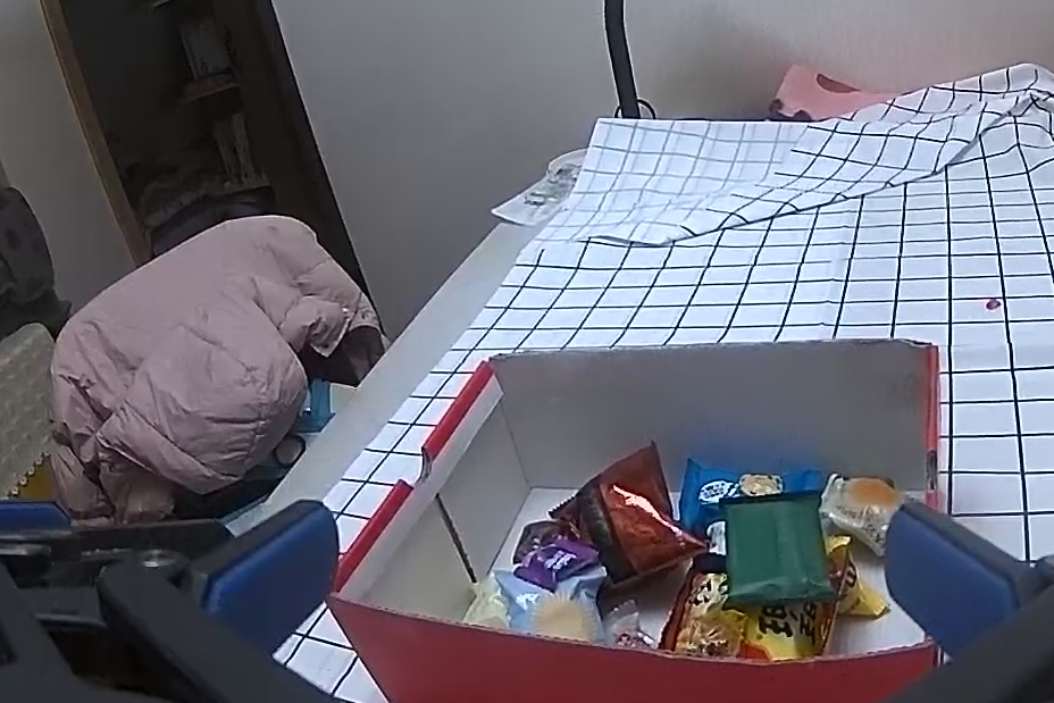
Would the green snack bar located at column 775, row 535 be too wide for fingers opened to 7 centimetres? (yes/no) No
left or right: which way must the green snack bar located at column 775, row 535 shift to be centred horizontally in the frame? left
